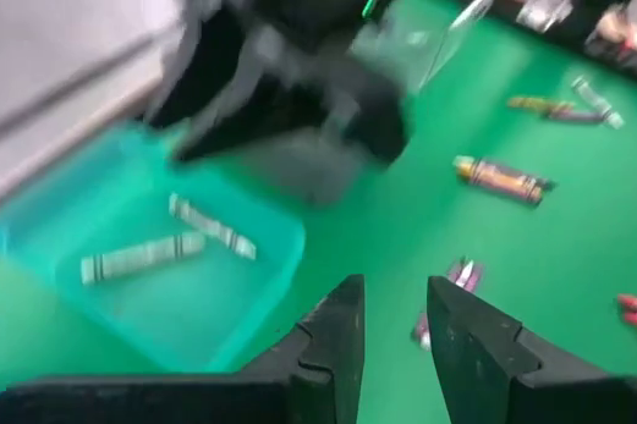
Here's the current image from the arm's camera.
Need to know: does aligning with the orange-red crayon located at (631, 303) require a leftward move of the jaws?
Nope
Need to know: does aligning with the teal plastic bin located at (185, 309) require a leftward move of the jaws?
Yep
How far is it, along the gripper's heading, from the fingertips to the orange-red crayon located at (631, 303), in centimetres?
Approx. 23.1 cm.
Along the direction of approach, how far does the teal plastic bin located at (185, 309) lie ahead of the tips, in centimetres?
It's 17.3 cm.
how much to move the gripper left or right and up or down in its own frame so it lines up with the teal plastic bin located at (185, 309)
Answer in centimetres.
Move the gripper 15.1 cm left and 11.6 cm down.
